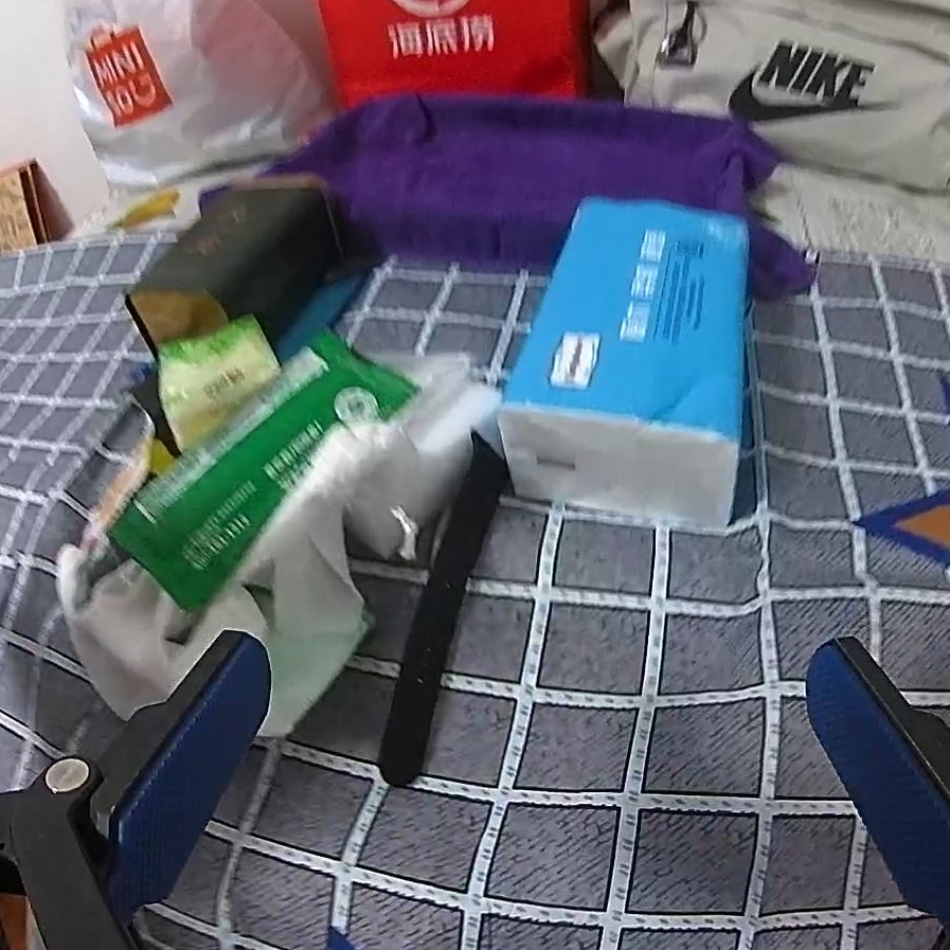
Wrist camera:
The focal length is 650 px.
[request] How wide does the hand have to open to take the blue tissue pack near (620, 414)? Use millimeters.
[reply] Close to 84 millimeters.
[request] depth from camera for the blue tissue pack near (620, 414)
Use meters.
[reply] Estimated at 0.224 meters.
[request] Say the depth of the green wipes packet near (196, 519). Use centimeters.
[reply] Looks like 21.3 centimeters.
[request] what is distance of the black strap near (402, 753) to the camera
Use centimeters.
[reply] Somewhere near 20.3 centimeters.
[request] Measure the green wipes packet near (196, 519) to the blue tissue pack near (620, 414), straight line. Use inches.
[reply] Close to 6.2 inches.
